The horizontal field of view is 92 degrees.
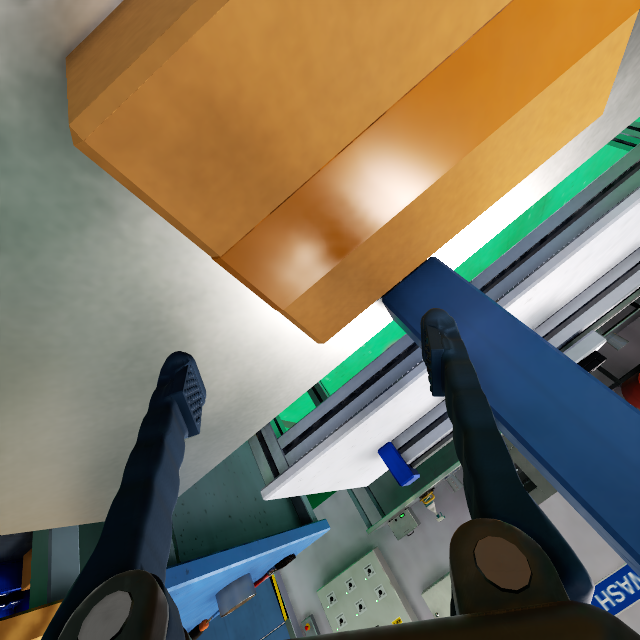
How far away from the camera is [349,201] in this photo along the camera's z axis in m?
0.118

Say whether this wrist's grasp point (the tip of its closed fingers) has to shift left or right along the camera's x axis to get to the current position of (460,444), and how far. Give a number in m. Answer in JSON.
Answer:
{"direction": "right", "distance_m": 0.052}

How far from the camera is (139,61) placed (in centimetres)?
6.7

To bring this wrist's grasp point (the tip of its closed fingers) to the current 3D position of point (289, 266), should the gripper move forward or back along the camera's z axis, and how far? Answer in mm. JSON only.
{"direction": "back", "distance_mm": 51}

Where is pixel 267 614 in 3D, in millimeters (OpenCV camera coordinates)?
(-638, 3581, 3730)

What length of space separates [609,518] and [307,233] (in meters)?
0.283

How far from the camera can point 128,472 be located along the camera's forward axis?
9.9 cm

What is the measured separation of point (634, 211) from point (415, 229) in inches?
23.17

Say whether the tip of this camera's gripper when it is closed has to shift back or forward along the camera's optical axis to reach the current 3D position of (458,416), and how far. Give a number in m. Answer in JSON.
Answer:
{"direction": "back", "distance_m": 0.076}

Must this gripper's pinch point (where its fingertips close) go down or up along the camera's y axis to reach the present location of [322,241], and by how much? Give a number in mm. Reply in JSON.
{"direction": "up", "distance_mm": 51}

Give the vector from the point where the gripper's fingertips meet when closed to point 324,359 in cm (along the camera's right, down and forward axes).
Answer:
(1.2, 3.2, 22.0)

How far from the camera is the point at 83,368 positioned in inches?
8.93

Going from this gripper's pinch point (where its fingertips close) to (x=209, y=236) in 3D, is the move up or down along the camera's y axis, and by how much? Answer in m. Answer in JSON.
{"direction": "up", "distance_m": 0.047}

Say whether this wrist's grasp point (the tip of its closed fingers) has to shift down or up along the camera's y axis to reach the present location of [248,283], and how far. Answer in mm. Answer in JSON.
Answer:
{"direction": "up", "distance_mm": 34}

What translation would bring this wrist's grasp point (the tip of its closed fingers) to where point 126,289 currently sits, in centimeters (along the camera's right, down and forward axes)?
(-12.2, -4.0, 2.7)

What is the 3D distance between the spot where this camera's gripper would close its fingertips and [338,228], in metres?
0.077

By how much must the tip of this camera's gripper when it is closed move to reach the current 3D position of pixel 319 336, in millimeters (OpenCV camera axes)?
(6, -10, -5)

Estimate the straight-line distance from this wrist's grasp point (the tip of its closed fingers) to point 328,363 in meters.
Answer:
0.237

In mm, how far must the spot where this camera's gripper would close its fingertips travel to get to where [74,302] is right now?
152

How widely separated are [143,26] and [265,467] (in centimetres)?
61.2
